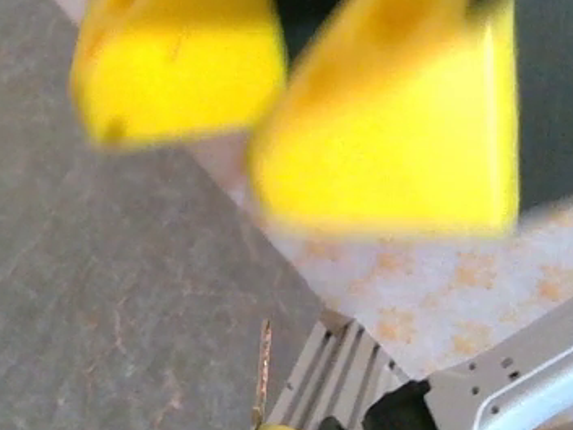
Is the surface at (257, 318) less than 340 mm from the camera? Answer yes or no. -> No
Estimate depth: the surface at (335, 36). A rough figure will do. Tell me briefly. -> Roughly 91 mm.
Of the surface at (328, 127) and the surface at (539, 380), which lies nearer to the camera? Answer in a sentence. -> It's the surface at (328, 127).
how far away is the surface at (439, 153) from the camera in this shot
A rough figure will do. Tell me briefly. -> 88 mm, roughly.
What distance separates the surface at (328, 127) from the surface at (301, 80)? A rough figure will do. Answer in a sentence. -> I get 9 mm.
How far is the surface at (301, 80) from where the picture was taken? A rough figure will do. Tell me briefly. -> Roughly 90 mm.
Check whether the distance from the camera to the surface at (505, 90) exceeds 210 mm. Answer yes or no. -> No
